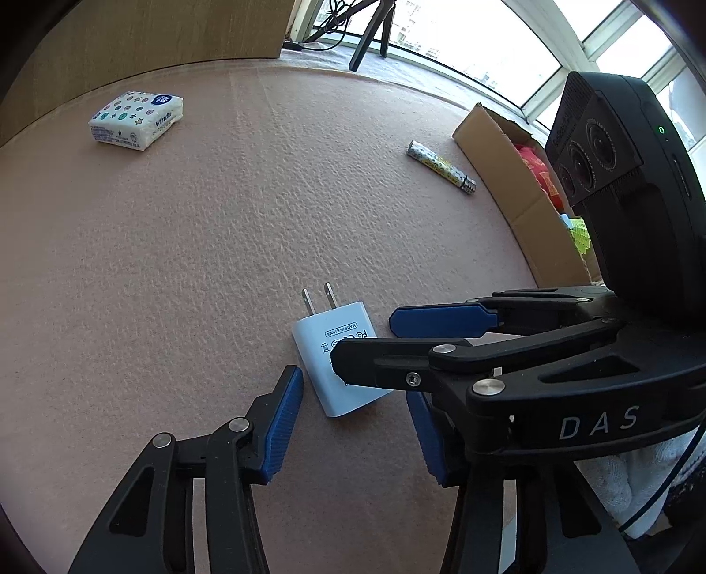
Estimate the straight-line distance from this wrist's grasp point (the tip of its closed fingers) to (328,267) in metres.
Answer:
0.06

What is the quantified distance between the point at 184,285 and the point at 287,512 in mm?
128

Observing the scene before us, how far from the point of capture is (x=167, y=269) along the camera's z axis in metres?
0.12

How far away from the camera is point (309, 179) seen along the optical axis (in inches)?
7.13

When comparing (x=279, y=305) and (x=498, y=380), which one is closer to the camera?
(x=498, y=380)

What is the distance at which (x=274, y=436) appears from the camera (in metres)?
0.08

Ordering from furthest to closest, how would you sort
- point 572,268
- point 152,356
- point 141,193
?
point 572,268, point 141,193, point 152,356

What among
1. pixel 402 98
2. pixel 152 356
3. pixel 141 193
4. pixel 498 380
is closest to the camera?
pixel 498 380

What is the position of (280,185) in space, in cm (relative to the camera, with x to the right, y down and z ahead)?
(-5.1, -8.0, 17.0)

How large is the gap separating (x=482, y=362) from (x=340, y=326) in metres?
0.07

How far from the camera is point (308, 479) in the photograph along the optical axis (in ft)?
0.37

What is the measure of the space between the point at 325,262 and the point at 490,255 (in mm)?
162

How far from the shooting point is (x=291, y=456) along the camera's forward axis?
0.375 feet

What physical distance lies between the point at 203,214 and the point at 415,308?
0.14 meters

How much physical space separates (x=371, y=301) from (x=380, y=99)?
0.939 ft

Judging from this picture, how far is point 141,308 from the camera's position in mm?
110

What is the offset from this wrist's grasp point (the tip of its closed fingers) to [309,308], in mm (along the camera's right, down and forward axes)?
(-24, -31, 16)

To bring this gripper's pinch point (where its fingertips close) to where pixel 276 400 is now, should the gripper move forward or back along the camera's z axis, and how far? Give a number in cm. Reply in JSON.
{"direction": "back", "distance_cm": 3.8}

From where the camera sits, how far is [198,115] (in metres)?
0.17

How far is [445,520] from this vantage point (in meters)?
0.12

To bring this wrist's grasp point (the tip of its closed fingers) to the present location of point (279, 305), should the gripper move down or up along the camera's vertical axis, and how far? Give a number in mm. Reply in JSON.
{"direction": "up", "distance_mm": 32}

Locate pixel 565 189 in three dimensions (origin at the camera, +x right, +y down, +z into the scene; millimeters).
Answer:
(109, -58, 100)

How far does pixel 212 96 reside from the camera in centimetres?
18.3

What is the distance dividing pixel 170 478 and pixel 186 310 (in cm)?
9.1

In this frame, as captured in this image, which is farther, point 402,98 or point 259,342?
point 402,98

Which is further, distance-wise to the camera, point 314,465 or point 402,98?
point 402,98

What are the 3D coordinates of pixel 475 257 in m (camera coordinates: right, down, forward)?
(0.105, -0.039, 0.218)
